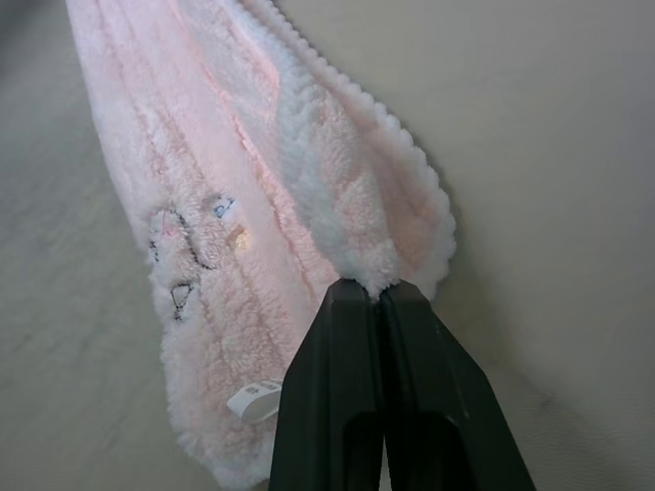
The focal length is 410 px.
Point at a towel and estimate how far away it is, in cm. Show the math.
Pixel: (269, 183)
Endpoints: (140, 248), (435, 173)
Span in pixels = √((435 - 140)² + (248 - 173)²) = 304 px
Real span ≈ 10.4 cm
Depth = focal length · real span / span in pixels = 410 · 10.4 / 304 = 14.0 cm
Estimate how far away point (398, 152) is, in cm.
13.0
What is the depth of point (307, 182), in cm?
9.9
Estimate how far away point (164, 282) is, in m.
0.129
